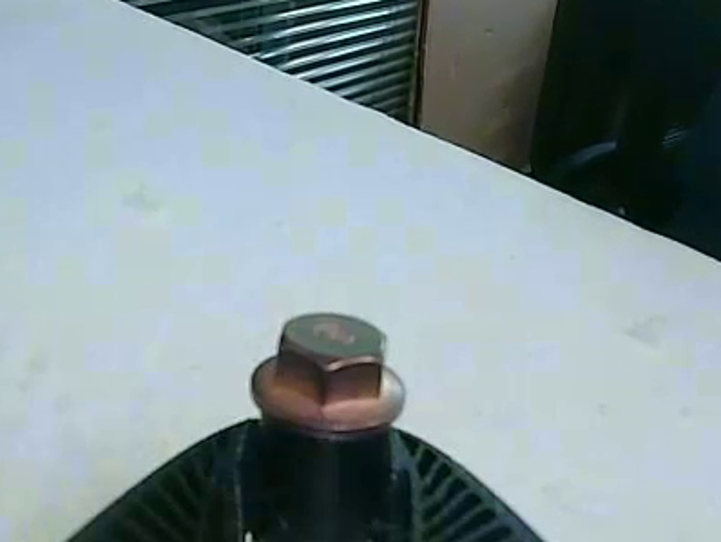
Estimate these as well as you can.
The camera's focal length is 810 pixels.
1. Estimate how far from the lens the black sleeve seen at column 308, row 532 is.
12.0 centimetres.
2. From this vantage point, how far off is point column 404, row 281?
40.2 centimetres.
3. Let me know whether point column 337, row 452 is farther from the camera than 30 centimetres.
No.
